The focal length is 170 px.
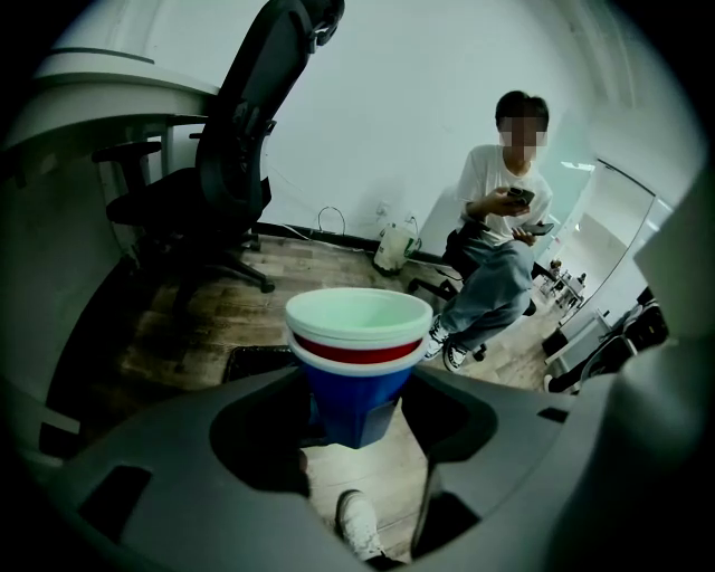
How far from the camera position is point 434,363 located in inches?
30.94

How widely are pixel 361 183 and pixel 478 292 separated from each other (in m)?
0.922

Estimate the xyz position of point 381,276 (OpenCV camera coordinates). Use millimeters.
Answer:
(175, -70, 1190)

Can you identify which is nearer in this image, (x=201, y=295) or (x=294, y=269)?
(x=201, y=295)

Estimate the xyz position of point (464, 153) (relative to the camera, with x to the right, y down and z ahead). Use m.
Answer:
(0.788, -0.977, 0.926)

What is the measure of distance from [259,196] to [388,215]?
94.3 cm

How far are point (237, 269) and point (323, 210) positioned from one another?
0.669 m

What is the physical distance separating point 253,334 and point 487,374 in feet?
4.291

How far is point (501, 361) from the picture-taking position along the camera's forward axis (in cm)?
95.6

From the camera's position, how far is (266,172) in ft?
1.676

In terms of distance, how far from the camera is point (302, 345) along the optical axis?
63 millimetres

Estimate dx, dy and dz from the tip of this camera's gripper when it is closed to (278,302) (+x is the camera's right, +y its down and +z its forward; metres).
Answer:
(-0.377, 0.022, 0.646)

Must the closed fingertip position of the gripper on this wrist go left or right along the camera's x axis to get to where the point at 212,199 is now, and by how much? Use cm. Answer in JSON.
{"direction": "left", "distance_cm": 38.2}

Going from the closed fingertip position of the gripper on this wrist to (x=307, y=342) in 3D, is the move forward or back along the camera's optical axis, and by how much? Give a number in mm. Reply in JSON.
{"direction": "back", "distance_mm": 50}

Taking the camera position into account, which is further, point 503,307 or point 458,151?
point 458,151

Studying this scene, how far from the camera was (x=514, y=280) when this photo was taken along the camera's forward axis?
44.0cm

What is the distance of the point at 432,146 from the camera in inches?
34.77

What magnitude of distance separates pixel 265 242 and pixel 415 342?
1.203 meters

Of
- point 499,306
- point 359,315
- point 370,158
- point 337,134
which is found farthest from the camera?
point 370,158

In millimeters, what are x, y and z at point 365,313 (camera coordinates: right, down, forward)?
(5, 15, 95)

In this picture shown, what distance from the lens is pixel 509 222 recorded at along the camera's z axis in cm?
58.6

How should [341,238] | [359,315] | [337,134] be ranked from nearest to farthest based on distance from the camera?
1. [359,315]
2. [337,134]
3. [341,238]

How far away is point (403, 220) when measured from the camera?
127.0cm

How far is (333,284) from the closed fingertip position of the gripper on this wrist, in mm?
872

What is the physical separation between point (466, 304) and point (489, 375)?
66.8 cm

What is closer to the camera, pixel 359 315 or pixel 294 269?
pixel 359 315

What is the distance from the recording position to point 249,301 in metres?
0.702
